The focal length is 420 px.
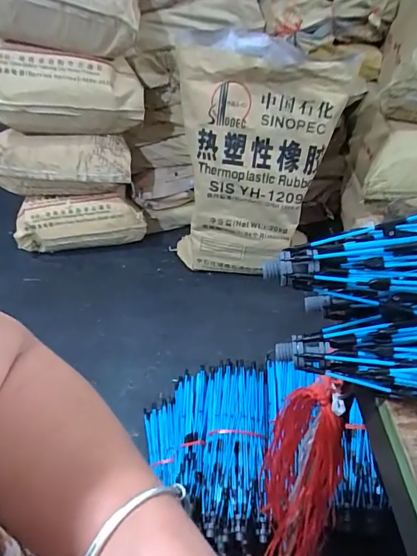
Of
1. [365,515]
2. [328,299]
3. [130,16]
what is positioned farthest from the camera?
[130,16]

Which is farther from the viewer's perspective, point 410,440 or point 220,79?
point 220,79

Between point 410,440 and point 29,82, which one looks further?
point 29,82

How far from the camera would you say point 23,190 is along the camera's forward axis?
1.71m

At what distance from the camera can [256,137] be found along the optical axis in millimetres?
1239

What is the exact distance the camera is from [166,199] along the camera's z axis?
5.907 ft

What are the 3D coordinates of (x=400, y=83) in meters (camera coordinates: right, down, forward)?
(0.550, -0.557, 1.216)

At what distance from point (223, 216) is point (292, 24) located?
659 millimetres

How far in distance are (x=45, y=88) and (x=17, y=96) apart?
0.10 meters

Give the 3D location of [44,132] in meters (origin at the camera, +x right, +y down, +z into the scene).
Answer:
(-0.589, -0.523, 1.521)

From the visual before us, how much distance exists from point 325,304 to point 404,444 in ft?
0.38

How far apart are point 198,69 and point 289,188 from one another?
17.02 inches

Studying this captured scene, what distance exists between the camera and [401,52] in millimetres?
1336

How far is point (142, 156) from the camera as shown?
1721mm

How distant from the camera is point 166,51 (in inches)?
58.61

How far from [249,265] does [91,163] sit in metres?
0.69

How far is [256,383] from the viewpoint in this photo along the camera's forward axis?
903 mm

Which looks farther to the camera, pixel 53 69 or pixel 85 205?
pixel 85 205

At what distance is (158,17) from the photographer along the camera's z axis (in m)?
1.52

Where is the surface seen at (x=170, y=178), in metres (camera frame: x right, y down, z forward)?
(-0.158, -0.412, 1.763)

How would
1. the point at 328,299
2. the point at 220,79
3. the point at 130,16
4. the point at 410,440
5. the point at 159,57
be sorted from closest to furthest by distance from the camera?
1. the point at 410,440
2. the point at 328,299
3. the point at 220,79
4. the point at 130,16
5. the point at 159,57

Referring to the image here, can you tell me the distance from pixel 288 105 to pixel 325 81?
0.11m

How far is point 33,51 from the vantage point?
142.9cm
